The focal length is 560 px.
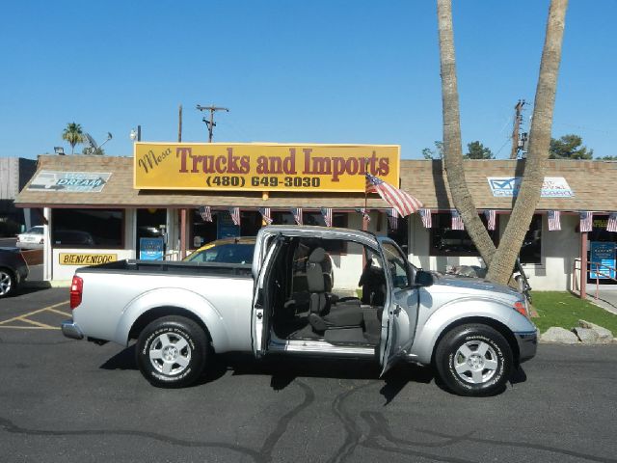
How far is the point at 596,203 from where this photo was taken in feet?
48.6

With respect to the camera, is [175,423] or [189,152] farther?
[189,152]

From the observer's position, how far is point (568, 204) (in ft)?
48.6

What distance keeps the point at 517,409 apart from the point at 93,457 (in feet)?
13.3

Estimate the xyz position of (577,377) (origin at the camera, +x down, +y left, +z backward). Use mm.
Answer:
(1827, -3371, -7055)

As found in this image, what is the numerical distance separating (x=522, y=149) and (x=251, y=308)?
91.9 feet

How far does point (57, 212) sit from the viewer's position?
54.1 ft

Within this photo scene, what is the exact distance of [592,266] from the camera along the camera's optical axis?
1571cm

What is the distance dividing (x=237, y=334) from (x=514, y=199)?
36.4 ft

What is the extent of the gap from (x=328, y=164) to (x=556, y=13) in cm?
674

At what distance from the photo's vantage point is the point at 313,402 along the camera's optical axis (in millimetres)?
5859

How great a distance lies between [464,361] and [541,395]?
0.97 metres

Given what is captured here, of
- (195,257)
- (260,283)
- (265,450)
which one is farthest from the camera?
(195,257)

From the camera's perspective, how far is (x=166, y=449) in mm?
4641

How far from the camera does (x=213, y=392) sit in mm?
6164

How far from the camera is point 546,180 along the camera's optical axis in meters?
15.7

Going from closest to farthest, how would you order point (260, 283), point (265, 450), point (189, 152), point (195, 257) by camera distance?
point (265, 450), point (260, 283), point (195, 257), point (189, 152)

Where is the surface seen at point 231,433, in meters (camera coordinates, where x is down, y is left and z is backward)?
(1.79, 0.68, -4.99)

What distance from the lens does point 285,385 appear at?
646 centimetres

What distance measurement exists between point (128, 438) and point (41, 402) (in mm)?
1487

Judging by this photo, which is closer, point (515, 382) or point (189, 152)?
point (515, 382)

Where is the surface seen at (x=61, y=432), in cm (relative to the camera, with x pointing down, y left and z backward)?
(177, 217, -495)
